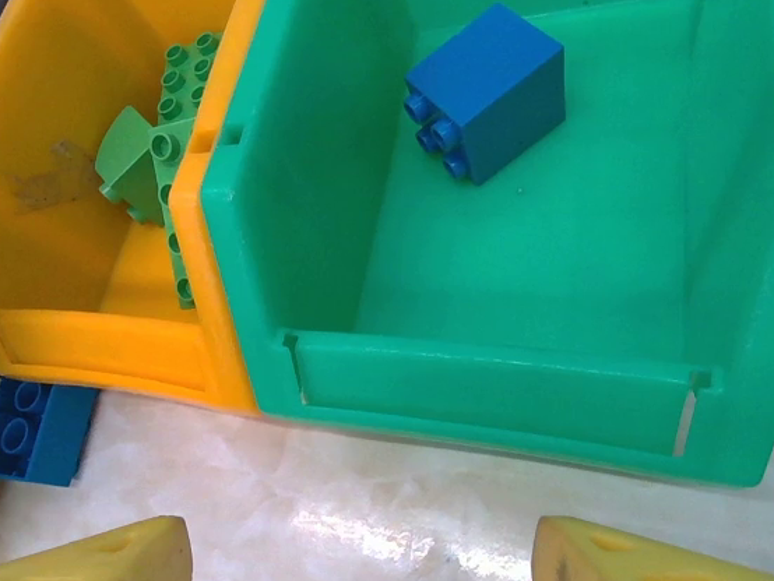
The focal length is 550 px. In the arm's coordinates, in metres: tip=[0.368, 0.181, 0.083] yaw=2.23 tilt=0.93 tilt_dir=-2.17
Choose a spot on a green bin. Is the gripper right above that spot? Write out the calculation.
Green bin: at (499, 402)
Where the gripper would land: (458, 557)
Offset right in the image ≈ 0.021 m
Offset up in the image ≈ 0.032 m
Image right, in the arm's axes = (cos(yaw), sin(yaw)) = (cos(2.23), sin(2.23)) = (-0.612, 0.790)
Image up, in the arm's axes = (-sin(yaw), cos(yaw)) = (-0.790, -0.612)
Move = offset right · image right + offset up · image up = 0.021 · (-0.612, 0.790) + 0.032 · (-0.790, -0.612) = (-0.038, -0.003) m
Goal = tip + move = (0.368, 0.181) + (-0.038, -0.003) = (0.330, 0.178) m
Length of the move = √((-0.038)² + (-0.003)²) = 0.038 m
Lined up (within 0.02 m)? 0.038 ≥ 0.02, so no
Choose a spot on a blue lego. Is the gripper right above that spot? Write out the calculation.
Blue lego: at (31, 430)
Where the gripper would land: (458, 557)
Offset right in the image ≈ -0.151 m
Offset up in the image ≈ 0.046 m
Image right, in the arm's axes = (cos(yaw), sin(yaw)) = (cos(2.23), sin(2.23)) = (-0.612, 0.790)
Image up, in the arm's axes = (-sin(yaw), cos(yaw)) = (-0.790, -0.612)
Move = offset right · image right + offset up · image up = -0.151 · (-0.612, 0.790) + 0.046 · (-0.790, -0.612) = (0.056, -0.147) m
Goal = tip + move = (0.368, 0.181) + (0.056, -0.147) = (0.424, 0.034) m
Length of the move = √(0.056² + (-0.147)²) = 0.157 m
Lined up (within 0.02 m)? 0.157 ≥ 0.02, so no
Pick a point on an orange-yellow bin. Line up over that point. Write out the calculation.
Orange-yellow bin: at (94, 352)
Where the gripper would land: (458, 557)
Offset right in the image ≈ -0.105 m
Offset up in the image ≈ 0.064 m
Image right, in the arm's axes = (cos(yaw), sin(yaw)) = (cos(2.23), sin(2.23)) = (-0.612, 0.790)
Image up, in the arm's axes = (-sin(yaw), cos(yaw)) = (-0.790, -0.612)
Move = offset right · image right + offset up · image up = -0.105 · (-0.612, 0.790) + 0.064 · (-0.790, -0.612) = (0.014, -0.122) m
Goal = tip + move = (0.368, 0.181) + (0.014, -0.122) = (0.382, 0.059) m
Length of the move = √(0.014² + (-0.122)²) = 0.123 m
Lined up before moving (within 0.02 m)? 0.123 ≥ 0.02, so no
